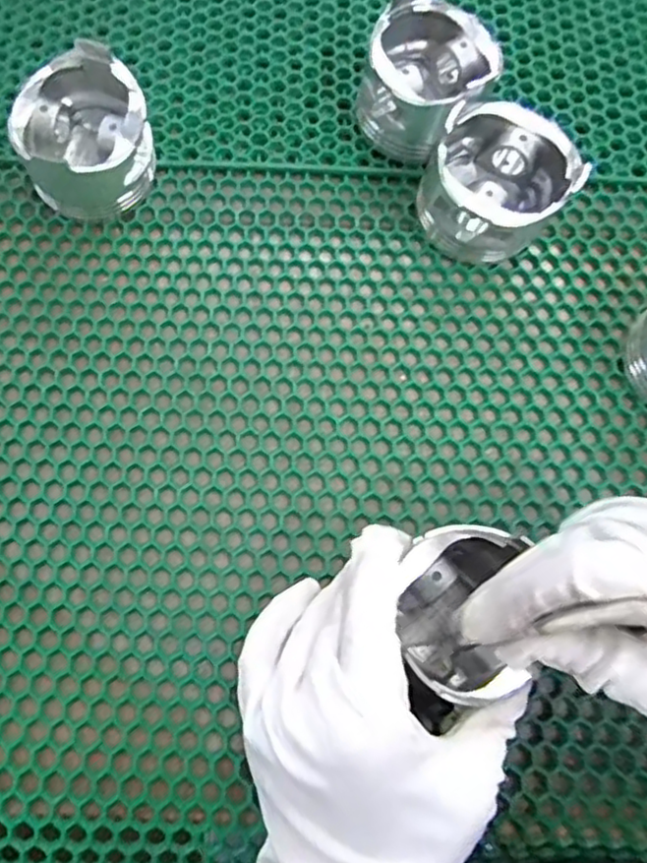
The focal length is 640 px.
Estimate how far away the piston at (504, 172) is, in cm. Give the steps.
Opposite edges: (549, 120), (432, 245)
Actual span ≈ 9.6 cm
Apparent span = √((549 - 432)² + (245 - 120)²) = 171 px
Distance = focal length · actual span / apparent span = 640 · 9.6 / 171 = 35.9 cm
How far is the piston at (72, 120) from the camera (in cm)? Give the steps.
Opposite edges: (81, 39), (82, 222)
Actual span ≈ 10.2 cm
Apparent span = √((82 - 81)² + (222 - 39)²) = 183 px
Distance = focal length · actual span / apparent span = 640 · 10.2 / 183 = 35.7 cm
